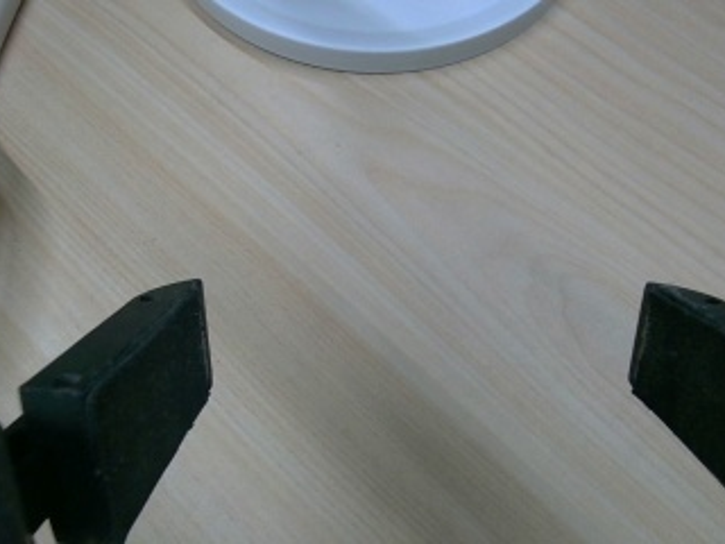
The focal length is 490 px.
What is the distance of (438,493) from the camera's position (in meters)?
0.161

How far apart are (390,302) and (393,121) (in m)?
0.078

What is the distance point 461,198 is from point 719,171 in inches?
4.33

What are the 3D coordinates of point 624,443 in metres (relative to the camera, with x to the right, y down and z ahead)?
(0.090, 0.059, 0.166)

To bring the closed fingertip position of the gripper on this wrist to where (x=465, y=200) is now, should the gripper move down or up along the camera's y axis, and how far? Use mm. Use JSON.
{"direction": "up", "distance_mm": 35}

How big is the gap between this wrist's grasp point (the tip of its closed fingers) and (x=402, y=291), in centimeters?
7.1

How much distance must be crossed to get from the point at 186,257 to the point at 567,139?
161mm

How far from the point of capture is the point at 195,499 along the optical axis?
0.530ft

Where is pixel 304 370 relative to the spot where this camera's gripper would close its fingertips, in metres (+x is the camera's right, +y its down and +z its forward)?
(-0.033, 0.028, 0.062)

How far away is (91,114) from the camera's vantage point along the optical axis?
20.8 centimetres

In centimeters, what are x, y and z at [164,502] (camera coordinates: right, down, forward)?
(-6.4, 7.5, 16.1)

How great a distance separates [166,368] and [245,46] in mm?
181

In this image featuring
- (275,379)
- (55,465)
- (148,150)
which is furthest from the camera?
(148,150)

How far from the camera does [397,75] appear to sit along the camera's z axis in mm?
213

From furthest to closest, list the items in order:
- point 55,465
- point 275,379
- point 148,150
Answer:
point 148,150, point 275,379, point 55,465

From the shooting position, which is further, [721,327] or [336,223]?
[336,223]

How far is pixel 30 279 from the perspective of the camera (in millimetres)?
185

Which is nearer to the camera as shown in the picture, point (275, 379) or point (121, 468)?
point (121, 468)

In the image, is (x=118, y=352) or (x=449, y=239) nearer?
(x=118, y=352)

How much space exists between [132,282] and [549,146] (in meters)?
0.173

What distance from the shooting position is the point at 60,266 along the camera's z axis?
187 millimetres

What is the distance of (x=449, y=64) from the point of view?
0.214 meters

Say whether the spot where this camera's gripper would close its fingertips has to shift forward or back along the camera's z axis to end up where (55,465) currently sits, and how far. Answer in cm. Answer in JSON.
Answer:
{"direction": "back", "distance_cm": 4.9}

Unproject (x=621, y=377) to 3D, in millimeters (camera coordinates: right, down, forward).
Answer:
(93, 38, 173)

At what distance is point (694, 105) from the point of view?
20.9 cm

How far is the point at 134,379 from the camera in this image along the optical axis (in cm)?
7.1
